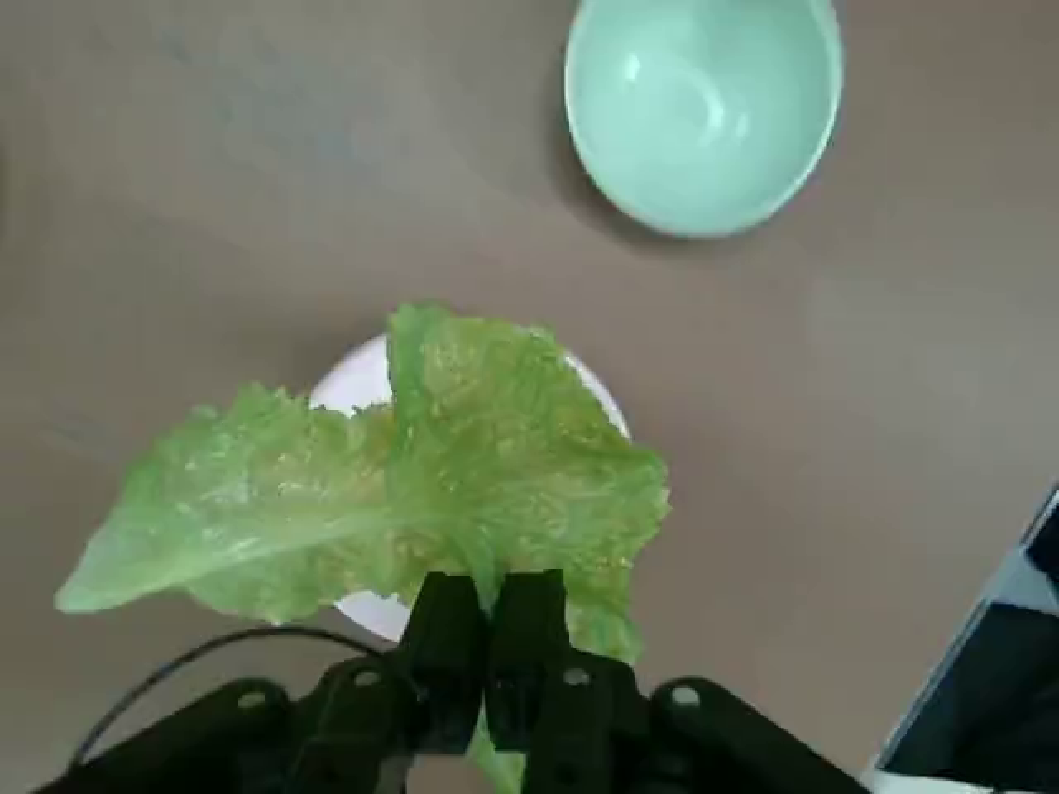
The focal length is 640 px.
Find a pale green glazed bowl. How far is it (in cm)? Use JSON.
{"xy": [704, 100], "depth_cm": 31.7}
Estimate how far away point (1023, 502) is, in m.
0.400
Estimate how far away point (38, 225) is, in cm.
30.2
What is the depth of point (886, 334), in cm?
36.5
